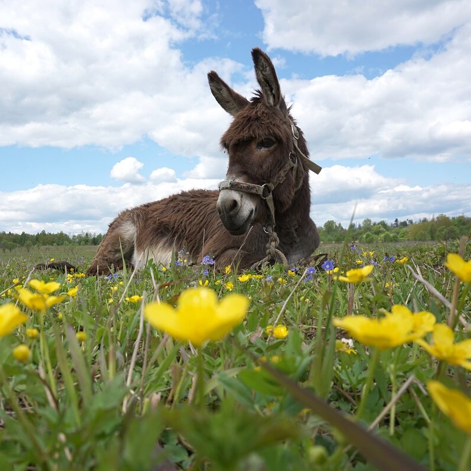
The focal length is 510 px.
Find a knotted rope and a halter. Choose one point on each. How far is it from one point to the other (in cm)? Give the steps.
Knotted rope: at (271, 250), depth ~ 175.5 cm
Halter: at (269, 198), depth ~ 177.5 cm
Difference in the image plane ~ 18.1 cm
Depth difference = 177.5 - 175.5 = 2.0 cm
Distance = sqrt(difference in the image plane**2 + depth difference**2) = sqrt(18.1**2 + 2.0**2) = 18.2 cm
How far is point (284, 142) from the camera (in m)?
1.786
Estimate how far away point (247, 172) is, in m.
1.772
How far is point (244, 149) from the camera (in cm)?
179.9
